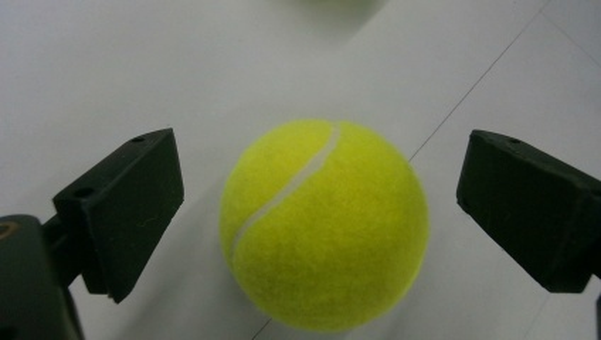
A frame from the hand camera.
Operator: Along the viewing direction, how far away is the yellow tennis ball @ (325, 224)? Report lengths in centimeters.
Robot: 7 cm
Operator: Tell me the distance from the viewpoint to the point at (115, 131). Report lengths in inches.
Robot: 5 in
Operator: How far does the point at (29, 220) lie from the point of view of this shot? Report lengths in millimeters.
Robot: 61 mm
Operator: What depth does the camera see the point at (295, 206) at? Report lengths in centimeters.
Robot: 7 cm
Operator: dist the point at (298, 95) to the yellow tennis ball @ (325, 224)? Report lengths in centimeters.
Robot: 9 cm
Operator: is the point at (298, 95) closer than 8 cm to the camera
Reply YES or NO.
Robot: NO
